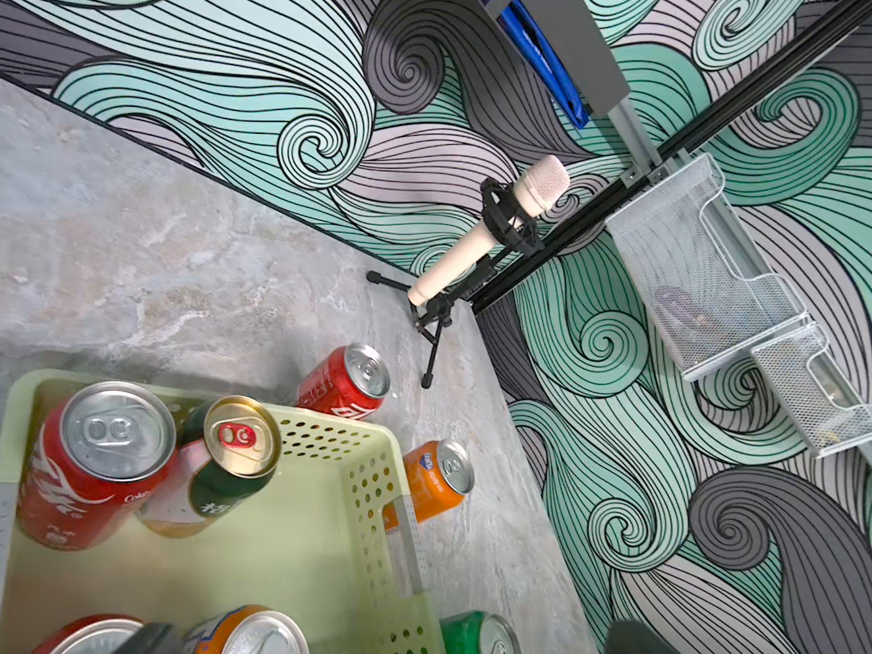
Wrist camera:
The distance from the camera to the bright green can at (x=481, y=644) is 34.9 cm.
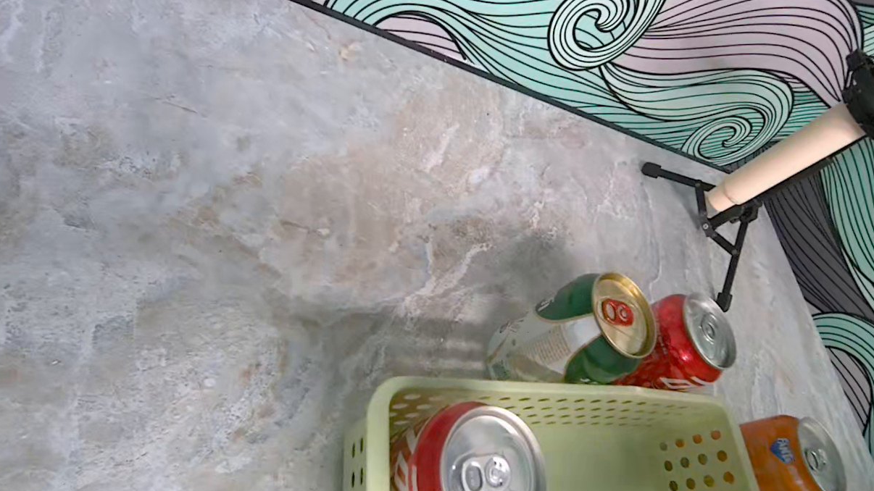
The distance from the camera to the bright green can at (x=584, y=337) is 29.5 cm.
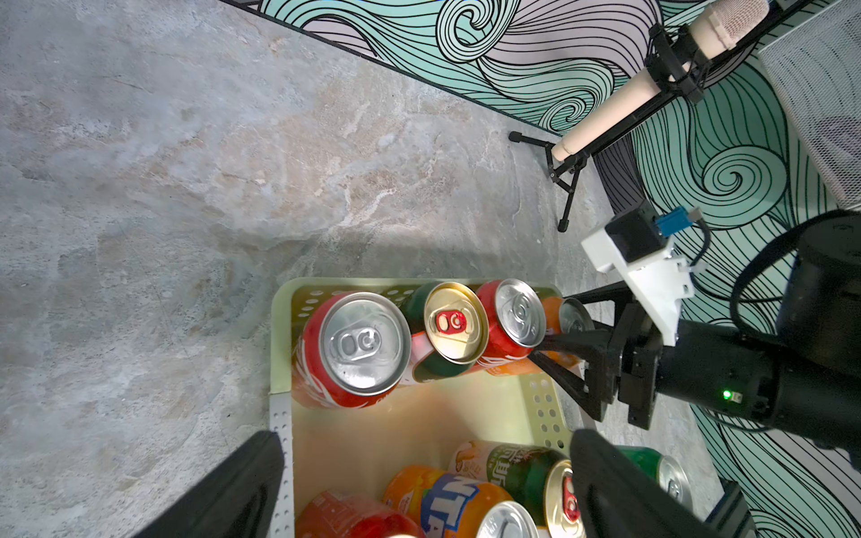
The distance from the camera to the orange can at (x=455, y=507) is 17.9 cm.
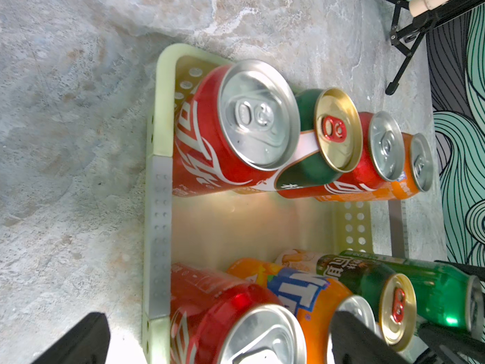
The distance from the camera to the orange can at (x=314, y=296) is 14.6 cm.
